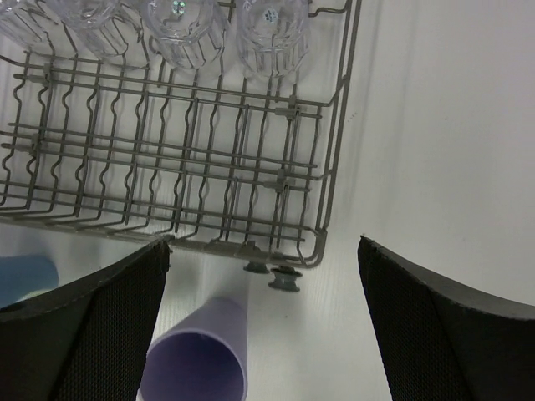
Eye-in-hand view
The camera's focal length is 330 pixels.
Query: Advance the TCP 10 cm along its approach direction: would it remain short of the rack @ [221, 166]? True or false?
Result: true
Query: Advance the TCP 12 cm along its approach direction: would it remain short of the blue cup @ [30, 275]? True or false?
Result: false
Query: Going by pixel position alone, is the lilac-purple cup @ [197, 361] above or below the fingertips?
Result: below
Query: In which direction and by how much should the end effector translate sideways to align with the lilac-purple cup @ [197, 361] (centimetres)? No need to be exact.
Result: left 7 cm
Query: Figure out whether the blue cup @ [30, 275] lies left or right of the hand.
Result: left
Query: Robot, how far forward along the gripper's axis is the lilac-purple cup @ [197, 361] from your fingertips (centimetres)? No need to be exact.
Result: 1 cm
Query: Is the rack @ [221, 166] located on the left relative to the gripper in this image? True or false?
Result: true
